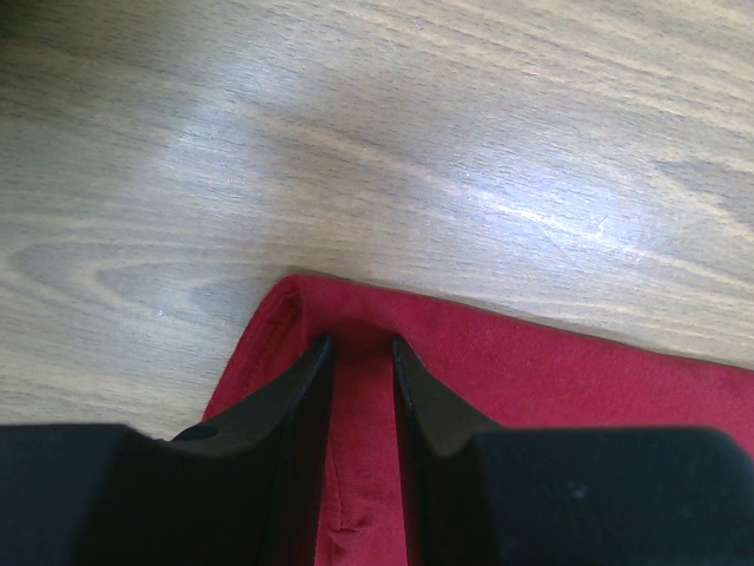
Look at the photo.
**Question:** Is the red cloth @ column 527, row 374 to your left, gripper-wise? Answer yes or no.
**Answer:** no

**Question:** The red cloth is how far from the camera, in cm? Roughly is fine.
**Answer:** 16 centimetres

